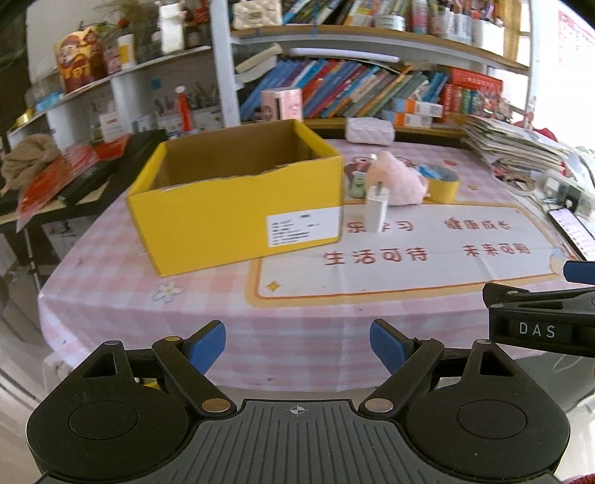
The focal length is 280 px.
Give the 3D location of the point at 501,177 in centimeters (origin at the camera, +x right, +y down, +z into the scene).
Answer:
(48.4, -18.9, 51.6)

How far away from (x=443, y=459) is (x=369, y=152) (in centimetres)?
67.2

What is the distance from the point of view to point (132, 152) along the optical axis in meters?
0.63

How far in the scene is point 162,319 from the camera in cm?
28.6

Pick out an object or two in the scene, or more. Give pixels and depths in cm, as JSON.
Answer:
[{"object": "pink plush toy", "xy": [398, 179], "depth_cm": 38.0}, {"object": "white charger plug", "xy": [377, 209], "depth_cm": 35.0}, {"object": "yellow tape roll", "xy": [441, 184], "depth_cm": 41.2}, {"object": "open yellow cardboard box", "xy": [237, 208], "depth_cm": 28.9}]

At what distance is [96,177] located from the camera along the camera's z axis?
540 millimetres

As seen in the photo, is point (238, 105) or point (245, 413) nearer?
point (245, 413)

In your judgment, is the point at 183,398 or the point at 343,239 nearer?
the point at 183,398

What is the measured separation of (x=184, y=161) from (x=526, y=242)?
595 mm

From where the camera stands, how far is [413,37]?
1.699ft

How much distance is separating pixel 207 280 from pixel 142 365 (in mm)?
238

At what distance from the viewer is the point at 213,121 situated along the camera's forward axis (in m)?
0.83

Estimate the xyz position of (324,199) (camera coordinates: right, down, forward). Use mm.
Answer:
(28, -65, 311)

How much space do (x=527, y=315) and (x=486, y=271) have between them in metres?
0.23

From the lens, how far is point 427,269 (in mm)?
312

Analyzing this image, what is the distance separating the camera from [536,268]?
296 millimetres

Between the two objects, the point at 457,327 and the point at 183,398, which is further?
the point at 457,327

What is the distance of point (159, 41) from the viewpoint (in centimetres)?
60.2
